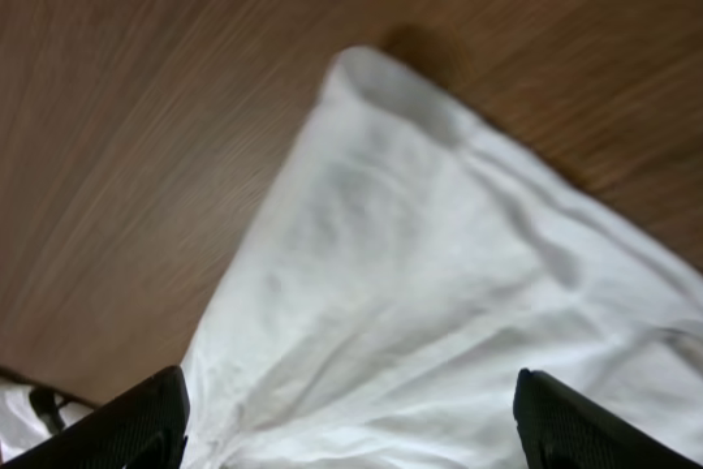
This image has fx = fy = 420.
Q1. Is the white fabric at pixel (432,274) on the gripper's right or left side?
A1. Confirmed: right.

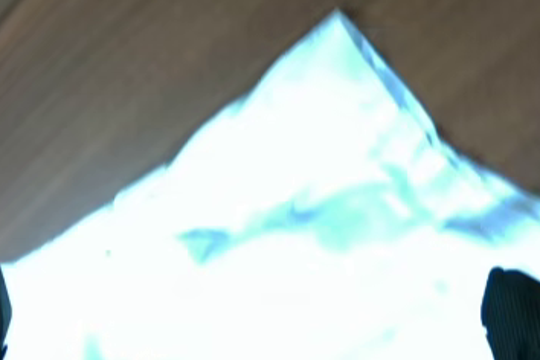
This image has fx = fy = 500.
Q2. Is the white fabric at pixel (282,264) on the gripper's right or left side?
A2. Confirmed: right.

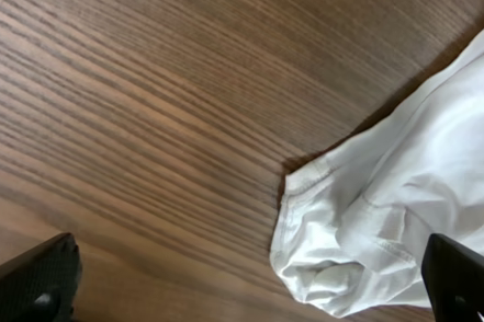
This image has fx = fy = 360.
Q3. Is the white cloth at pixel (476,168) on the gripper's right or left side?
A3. Confirmed: right.

